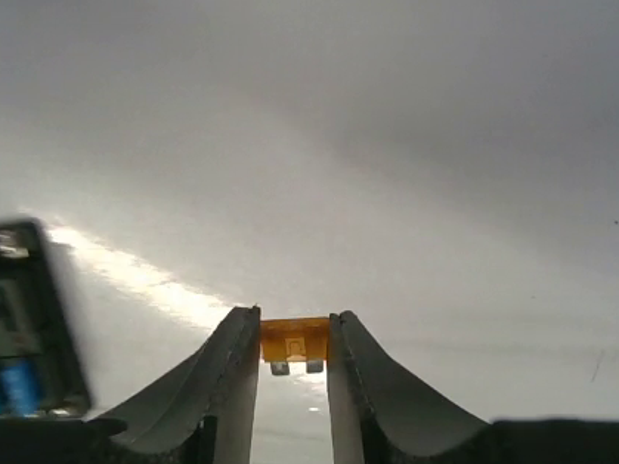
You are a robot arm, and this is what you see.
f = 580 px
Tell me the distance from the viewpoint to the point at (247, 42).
about 0.194 metres
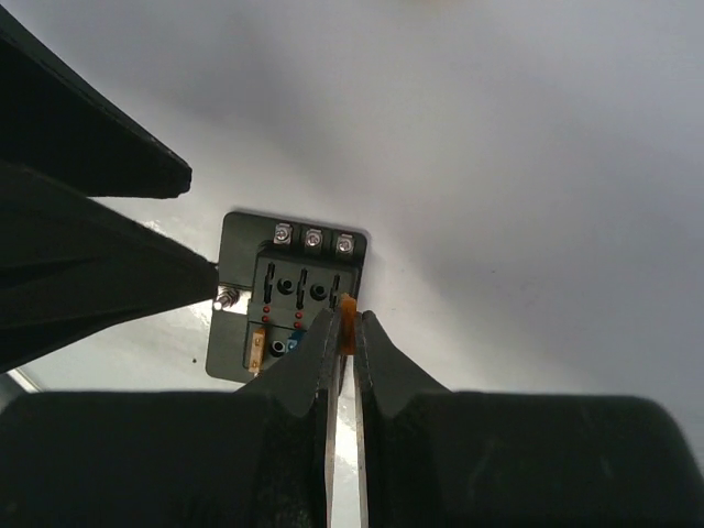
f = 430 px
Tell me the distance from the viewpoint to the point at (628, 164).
about 0.195 metres
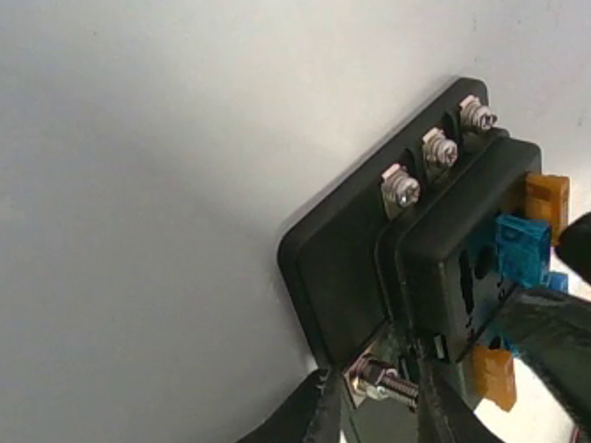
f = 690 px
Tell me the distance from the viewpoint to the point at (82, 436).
about 0.110 metres
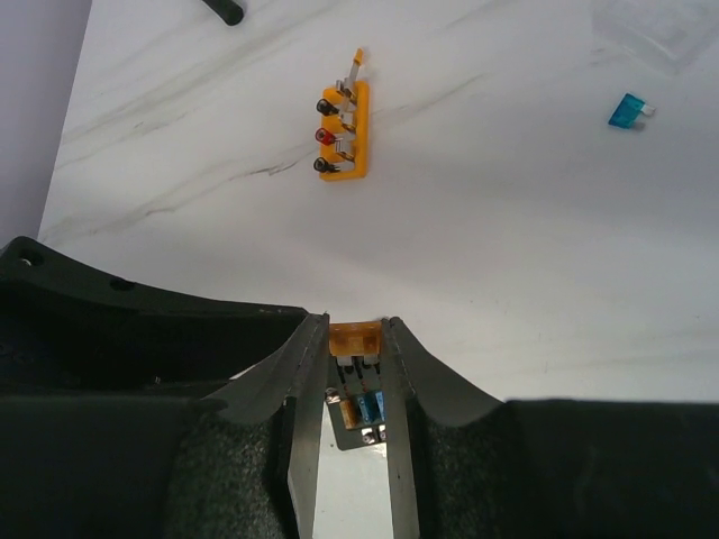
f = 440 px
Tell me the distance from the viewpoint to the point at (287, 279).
about 0.376 metres
